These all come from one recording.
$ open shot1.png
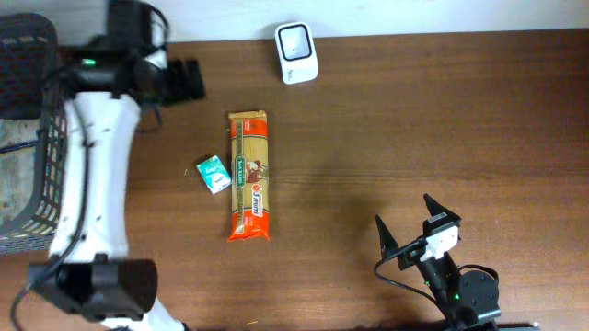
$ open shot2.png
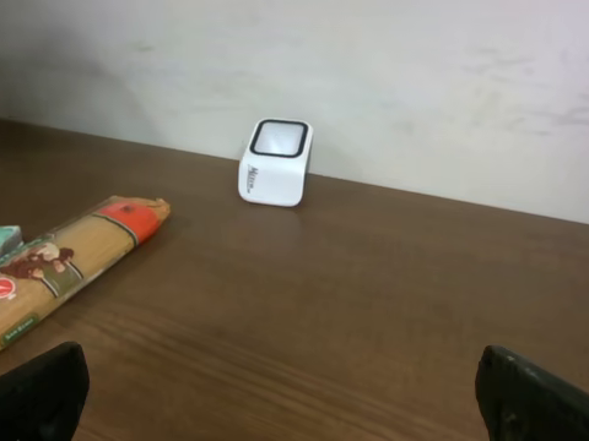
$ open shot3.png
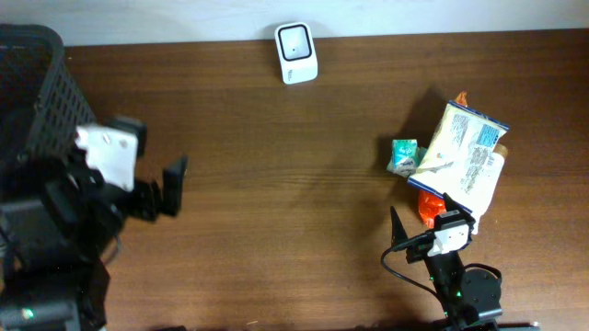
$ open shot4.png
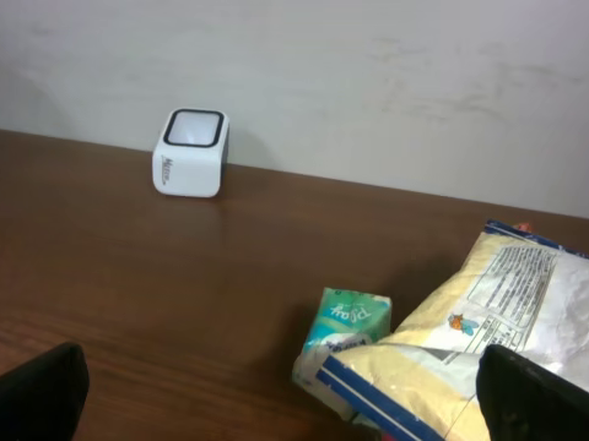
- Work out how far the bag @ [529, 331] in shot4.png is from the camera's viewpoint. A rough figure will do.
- 22 cm
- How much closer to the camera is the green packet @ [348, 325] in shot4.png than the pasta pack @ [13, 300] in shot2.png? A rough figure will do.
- 5 cm
